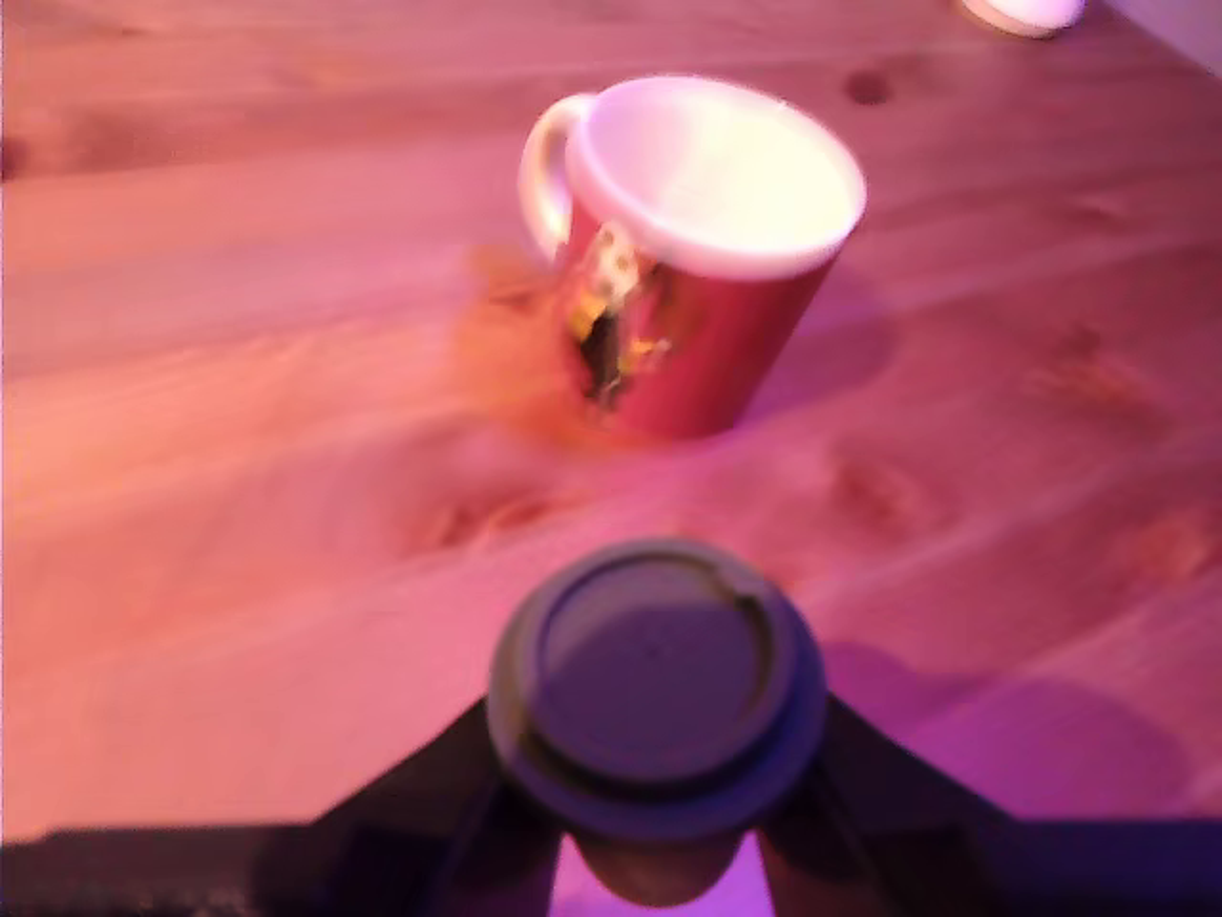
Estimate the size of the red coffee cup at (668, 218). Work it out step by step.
Actual size ≈ 10.2 cm
Edges: (574, 379), (745, 90)
Size in pixels = √((745 - 574)² + (379 - 90)²) = 336 px
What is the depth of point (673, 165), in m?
0.28
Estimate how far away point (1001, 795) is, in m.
0.23
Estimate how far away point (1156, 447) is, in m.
0.33
